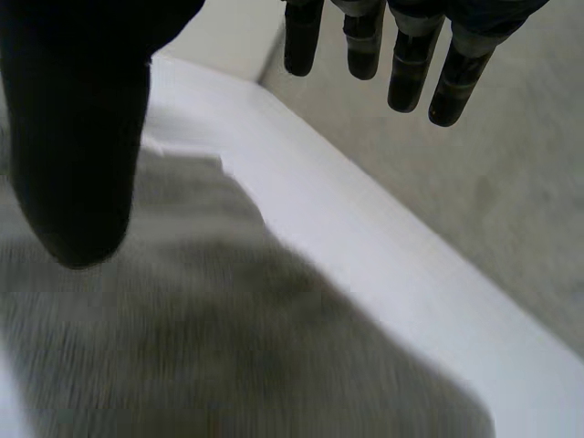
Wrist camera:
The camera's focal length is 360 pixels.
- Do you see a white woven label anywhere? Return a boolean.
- False
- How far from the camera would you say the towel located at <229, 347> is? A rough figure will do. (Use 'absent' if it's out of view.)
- 9 inches
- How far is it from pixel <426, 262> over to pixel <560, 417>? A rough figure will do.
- 8 inches
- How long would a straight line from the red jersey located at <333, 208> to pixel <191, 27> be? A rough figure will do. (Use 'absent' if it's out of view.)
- absent
